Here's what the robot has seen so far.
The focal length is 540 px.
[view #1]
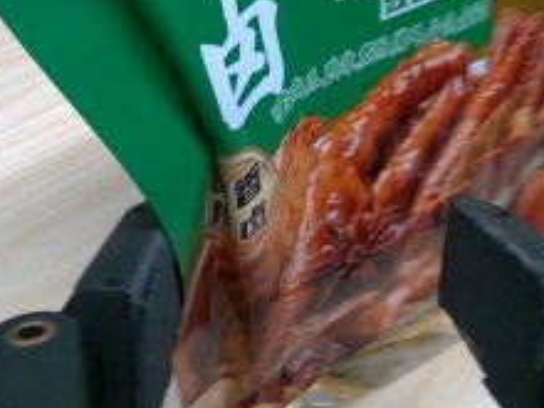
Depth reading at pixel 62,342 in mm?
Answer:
66 millimeters
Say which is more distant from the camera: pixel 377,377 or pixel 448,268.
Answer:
pixel 377,377
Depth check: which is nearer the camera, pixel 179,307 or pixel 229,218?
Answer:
pixel 179,307
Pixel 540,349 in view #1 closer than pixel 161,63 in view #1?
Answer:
yes
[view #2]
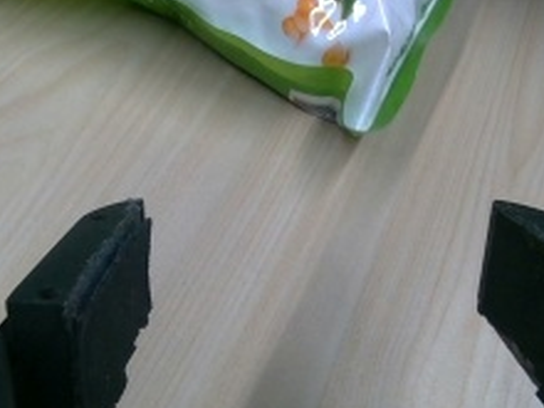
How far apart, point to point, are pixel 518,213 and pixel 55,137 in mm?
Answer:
164 millimeters
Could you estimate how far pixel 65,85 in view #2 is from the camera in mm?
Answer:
213 millimeters
